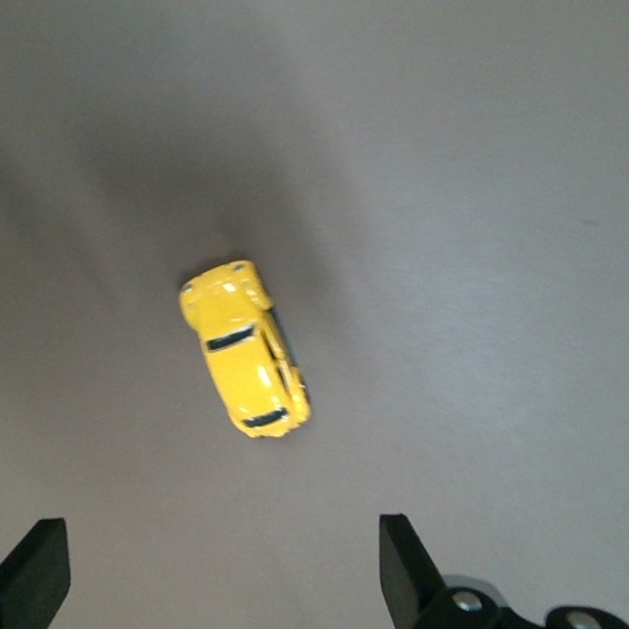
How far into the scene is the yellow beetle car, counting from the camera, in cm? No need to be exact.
28cm
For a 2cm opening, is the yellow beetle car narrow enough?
no
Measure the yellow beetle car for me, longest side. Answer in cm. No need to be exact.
10cm
